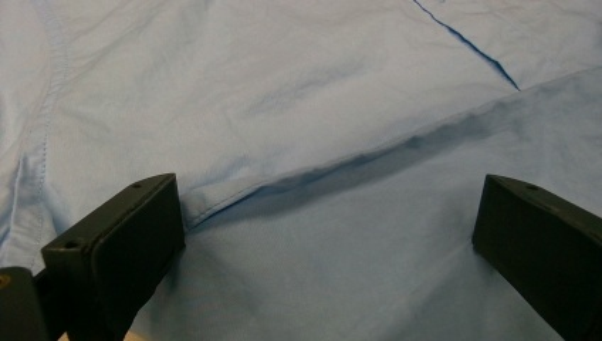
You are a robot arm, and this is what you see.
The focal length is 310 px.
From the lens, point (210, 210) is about 0.089 m away.
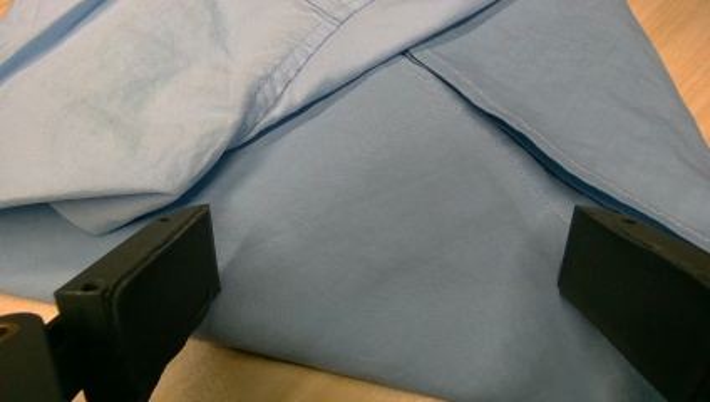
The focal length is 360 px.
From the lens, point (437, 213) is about 0.095 m away.
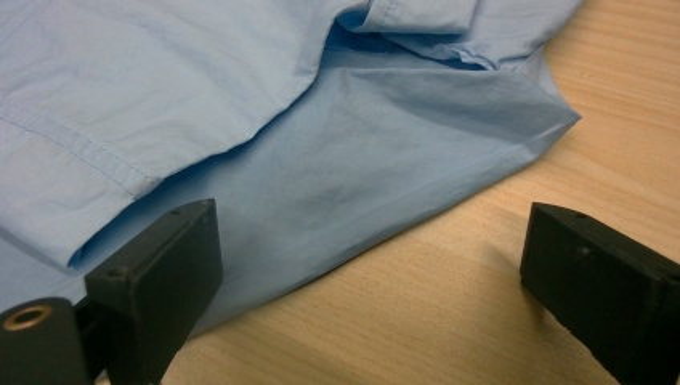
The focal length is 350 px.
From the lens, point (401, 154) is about 0.103 m away.
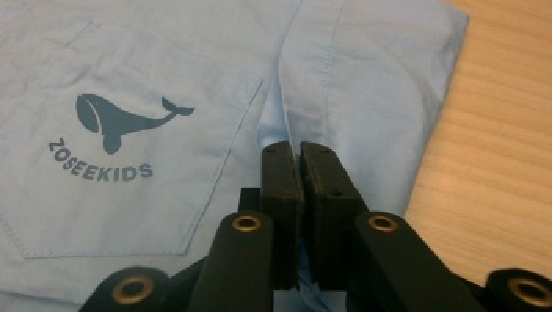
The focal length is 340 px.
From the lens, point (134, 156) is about 0.120 m away.
